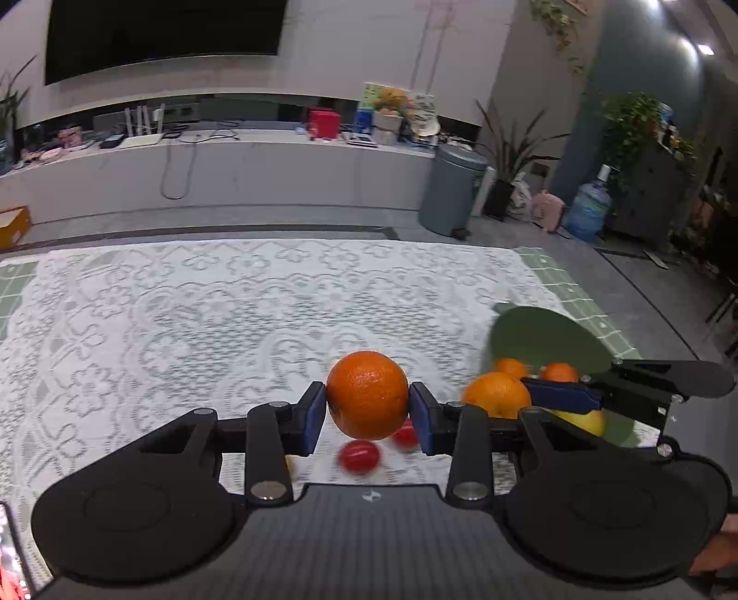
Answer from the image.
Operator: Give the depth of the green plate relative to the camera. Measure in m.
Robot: 0.39 meters.
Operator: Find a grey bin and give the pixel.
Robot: 455,194
